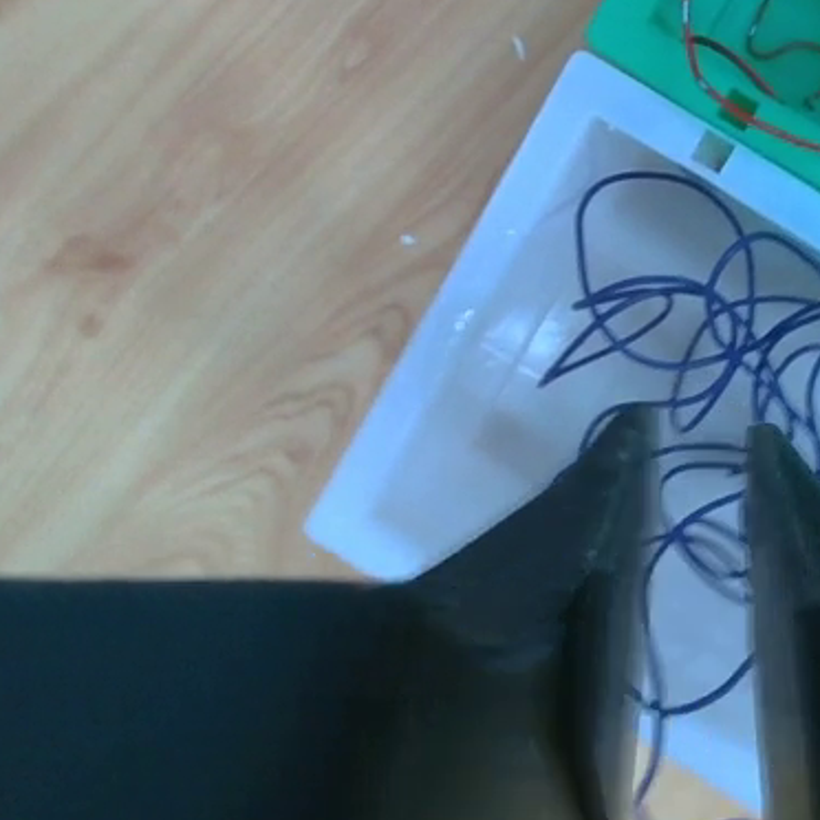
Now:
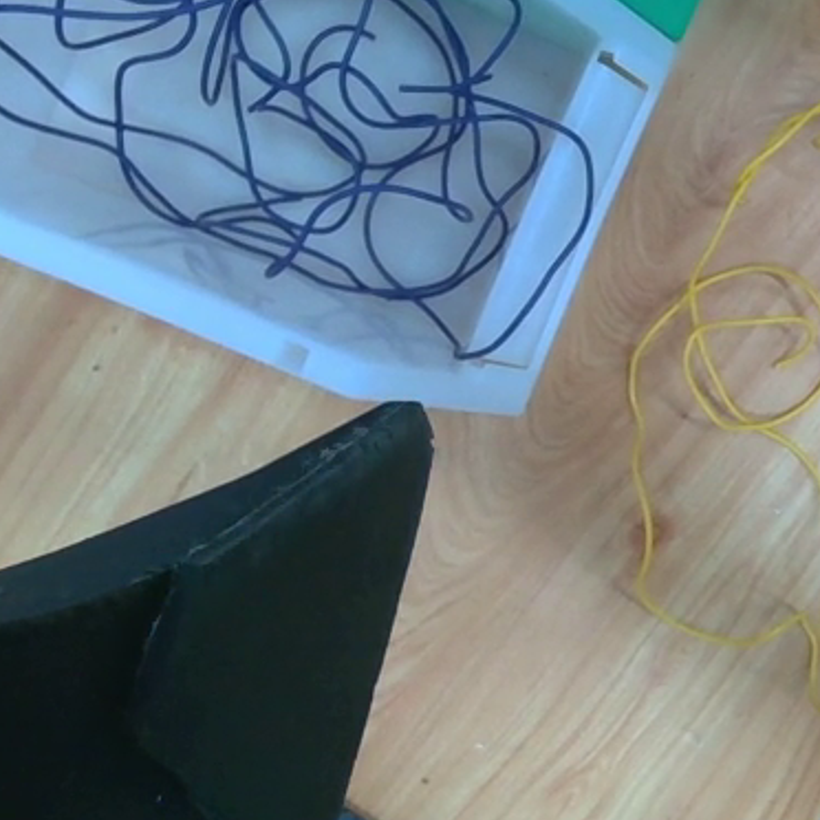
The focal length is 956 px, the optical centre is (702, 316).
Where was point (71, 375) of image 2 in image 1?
hidden
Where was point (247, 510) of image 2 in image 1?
on the gripper
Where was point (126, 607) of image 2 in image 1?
on the gripper
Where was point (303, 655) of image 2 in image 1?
on the gripper
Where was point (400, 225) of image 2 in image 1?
out of view
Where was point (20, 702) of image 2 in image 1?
on the gripper
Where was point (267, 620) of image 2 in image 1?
on the gripper
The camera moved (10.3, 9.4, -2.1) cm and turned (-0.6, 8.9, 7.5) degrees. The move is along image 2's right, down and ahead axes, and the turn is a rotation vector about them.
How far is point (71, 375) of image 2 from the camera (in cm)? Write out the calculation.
In image 1: hidden, so can't triangulate
Estimated depth ~ 30.2 cm
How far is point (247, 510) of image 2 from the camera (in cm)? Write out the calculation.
In image 1: it moves with the camera, so can't triangulate
Estimated depth ~ 9.8 cm
